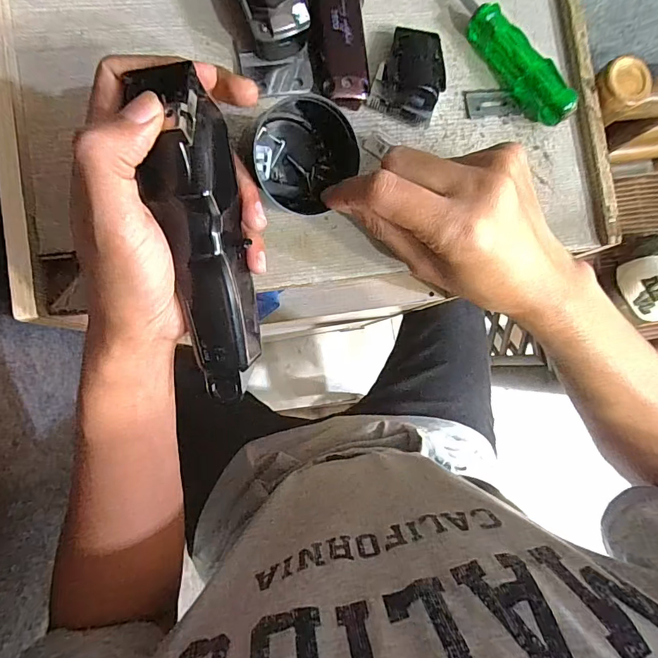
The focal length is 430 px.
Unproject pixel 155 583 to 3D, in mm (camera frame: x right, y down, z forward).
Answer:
(-123, 180, 308)

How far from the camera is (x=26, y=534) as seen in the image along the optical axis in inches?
16.20

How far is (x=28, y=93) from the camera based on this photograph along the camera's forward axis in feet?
0.861

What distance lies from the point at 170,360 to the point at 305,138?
16.3cm

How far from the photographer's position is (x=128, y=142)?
177mm

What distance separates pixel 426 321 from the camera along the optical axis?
683mm

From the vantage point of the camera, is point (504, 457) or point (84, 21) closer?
point (84, 21)

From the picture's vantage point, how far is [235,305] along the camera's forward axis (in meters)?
0.240

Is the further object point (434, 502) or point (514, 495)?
point (514, 495)

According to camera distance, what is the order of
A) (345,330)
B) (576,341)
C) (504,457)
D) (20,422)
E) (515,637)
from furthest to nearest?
(345,330), (504,457), (20,422), (576,341), (515,637)

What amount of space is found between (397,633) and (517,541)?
106mm

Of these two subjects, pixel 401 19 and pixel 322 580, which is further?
pixel 401 19

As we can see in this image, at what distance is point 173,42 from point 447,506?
376mm

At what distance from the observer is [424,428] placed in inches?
22.58

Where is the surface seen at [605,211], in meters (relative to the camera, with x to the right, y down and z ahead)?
(0.196, -0.084, 0.309)

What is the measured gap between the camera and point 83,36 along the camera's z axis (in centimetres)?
27.5

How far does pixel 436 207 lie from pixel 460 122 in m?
0.133

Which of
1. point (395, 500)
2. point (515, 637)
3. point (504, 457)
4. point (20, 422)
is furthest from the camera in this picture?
point (504, 457)

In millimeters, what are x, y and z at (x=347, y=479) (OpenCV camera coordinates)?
(17, 144, 415)

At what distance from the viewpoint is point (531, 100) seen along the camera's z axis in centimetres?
30.1

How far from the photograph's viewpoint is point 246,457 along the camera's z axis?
0.553 meters

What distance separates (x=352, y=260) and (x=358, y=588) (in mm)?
206

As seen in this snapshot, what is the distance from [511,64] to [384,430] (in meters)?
0.410
